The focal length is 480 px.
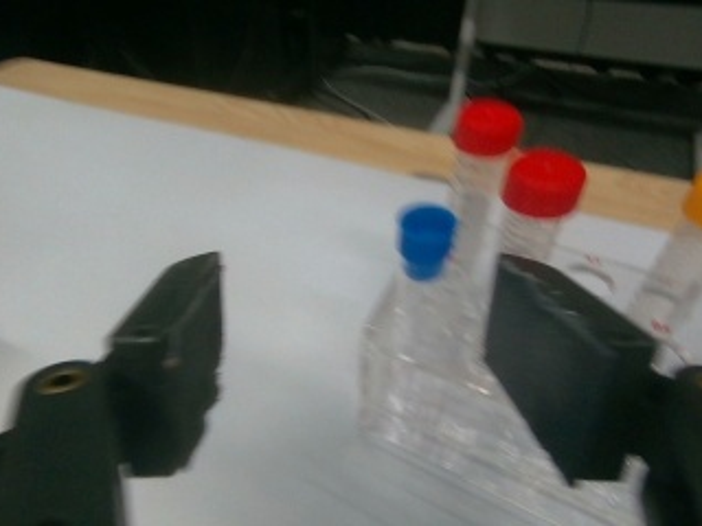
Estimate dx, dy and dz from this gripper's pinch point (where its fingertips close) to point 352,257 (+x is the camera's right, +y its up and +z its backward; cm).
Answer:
(0.1, 1.0, -18.0)

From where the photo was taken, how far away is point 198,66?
1.460 m

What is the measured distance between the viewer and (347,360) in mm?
240

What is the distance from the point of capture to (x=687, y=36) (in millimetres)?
1341

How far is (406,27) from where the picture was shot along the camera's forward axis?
6.681ft

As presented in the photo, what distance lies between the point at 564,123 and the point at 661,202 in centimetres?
142.3

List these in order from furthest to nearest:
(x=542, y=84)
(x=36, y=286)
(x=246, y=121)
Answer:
(x=542, y=84) → (x=246, y=121) → (x=36, y=286)

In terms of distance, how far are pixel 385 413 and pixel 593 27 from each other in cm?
156.4

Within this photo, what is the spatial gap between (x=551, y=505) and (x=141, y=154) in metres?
0.356

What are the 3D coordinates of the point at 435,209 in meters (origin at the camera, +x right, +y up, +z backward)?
(0.024, 0.015, -0.140)

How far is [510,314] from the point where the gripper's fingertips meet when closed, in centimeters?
3.7

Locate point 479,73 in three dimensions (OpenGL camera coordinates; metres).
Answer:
(0.486, 0.726, -1.866)

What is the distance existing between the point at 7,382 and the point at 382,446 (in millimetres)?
187

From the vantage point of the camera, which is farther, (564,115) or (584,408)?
(564,115)

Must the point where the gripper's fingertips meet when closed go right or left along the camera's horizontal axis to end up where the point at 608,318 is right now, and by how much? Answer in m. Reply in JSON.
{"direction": "right", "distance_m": 0.040}

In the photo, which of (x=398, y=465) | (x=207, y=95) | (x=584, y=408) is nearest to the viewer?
(x=584, y=408)

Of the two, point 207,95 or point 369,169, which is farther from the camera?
point 207,95

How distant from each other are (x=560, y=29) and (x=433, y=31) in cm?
68.5

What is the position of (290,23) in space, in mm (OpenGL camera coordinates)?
(-198, 783, -1537)

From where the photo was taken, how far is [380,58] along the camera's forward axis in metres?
2.032

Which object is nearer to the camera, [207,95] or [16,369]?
[16,369]

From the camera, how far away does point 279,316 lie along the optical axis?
25.9 centimetres

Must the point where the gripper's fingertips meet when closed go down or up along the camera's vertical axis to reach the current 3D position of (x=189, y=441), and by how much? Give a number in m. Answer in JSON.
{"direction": "down", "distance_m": 0.022}

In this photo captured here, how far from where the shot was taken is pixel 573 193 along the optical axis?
0.438ft

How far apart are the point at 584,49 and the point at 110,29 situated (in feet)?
4.648

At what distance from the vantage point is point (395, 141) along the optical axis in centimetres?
42.5

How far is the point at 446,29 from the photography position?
1.990 m
